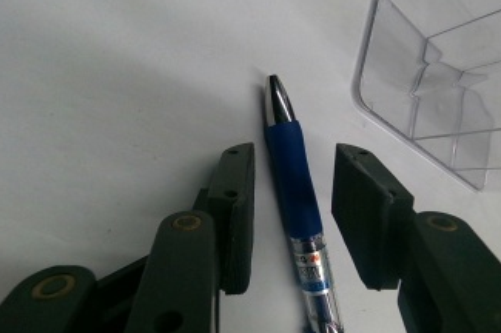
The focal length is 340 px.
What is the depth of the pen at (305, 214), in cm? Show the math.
Actual size ≈ 1.3 cm
Endpoints: (283, 220), (319, 212)
Size in pixels = √((319 - 283)² + (220 - 212)²) = 37 px
Distance = focal length × actual size / size in pixels = 340 × 1.3 / 37 = 11.9 cm
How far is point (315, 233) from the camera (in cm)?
11.4
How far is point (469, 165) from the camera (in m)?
0.195
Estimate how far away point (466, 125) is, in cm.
19.7
